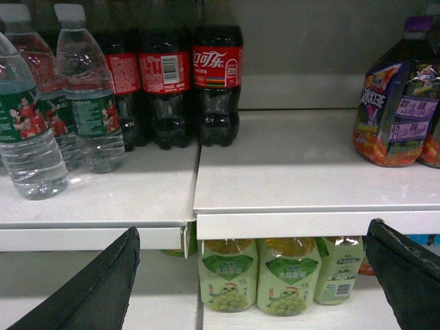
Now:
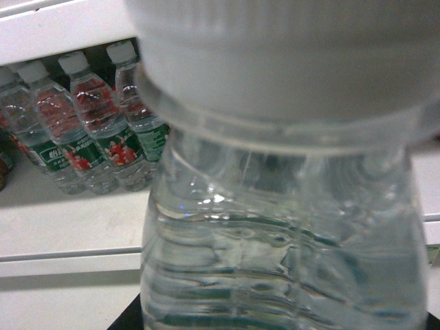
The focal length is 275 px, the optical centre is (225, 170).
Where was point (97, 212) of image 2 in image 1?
[6, 188]
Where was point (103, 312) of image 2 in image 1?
out of view
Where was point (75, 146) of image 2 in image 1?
out of view
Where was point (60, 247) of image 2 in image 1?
out of view
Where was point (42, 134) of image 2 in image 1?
out of view
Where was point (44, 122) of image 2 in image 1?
out of view
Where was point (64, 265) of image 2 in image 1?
out of view
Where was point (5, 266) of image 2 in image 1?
out of view
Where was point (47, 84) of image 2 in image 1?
out of view
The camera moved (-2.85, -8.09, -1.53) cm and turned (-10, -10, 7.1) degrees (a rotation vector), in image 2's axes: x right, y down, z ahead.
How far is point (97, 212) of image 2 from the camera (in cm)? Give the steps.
In image 1: (6, 188)
Lens distortion: small
With the camera's turn undone = (6, 188) rotated by (10, 10, -7.1) degrees = (77, 162)
Parallax in y = 162 - 212 = -50 px
Pixels from centre = 162 - 170 = -8 px
Depth = (focal length × move down - pixels from centre × move ahead) / parallax = (275 × (-8.09) - (-8) × (-1.53)) / (-50) = (-2224.75 - 12.24) / (-50) = -2236.99 / (-50) = 44.7 cm
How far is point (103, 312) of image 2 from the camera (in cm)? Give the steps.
In image 1: out of view, so can't triangulate
Depth ≈ 57.8 cm
